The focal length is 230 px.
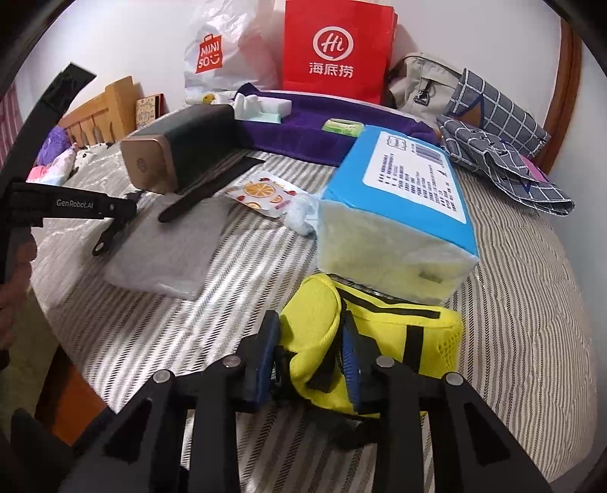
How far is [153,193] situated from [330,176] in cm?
19.2

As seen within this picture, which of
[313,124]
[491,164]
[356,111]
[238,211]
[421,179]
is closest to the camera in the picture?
[421,179]

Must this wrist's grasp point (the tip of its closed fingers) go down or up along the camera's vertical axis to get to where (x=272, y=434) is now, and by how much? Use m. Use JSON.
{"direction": "down", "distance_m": 0.050}

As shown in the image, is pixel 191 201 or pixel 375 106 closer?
pixel 191 201

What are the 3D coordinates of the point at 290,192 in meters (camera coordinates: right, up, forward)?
(-0.017, 0.060, 0.207)

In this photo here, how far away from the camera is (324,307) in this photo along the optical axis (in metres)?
0.105

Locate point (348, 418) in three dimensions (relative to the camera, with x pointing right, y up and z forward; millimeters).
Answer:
(20, -82, 98)

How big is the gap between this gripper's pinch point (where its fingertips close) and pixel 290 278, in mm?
34

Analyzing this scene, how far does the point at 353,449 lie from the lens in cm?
8.7

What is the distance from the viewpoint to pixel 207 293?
137 mm

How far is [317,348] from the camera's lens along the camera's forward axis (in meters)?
0.090

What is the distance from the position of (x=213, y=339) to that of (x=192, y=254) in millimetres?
69

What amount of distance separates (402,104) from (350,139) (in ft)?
1.054

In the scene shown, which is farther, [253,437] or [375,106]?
[375,106]

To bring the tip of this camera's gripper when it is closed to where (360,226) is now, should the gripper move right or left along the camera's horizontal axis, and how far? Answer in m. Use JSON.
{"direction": "right", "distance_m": 0.024}

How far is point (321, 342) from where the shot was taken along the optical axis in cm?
9.1

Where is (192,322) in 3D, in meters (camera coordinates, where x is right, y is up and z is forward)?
(-0.070, -0.039, 0.124)

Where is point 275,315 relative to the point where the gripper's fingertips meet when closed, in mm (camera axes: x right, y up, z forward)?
(-16, 10, -25)

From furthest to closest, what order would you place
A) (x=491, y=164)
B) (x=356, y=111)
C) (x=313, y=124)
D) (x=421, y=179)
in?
(x=356, y=111)
(x=313, y=124)
(x=491, y=164)
(x=421, y=179)

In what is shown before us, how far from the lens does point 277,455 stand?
83 millimetres

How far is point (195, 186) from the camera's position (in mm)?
214

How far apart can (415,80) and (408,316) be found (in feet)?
1.640

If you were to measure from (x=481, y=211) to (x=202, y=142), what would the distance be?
1.093 ft

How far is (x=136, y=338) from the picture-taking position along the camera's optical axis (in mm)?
111

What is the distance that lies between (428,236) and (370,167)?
0.058 metres

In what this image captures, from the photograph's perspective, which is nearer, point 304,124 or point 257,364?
point 257,364

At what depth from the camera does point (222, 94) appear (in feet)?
1.375
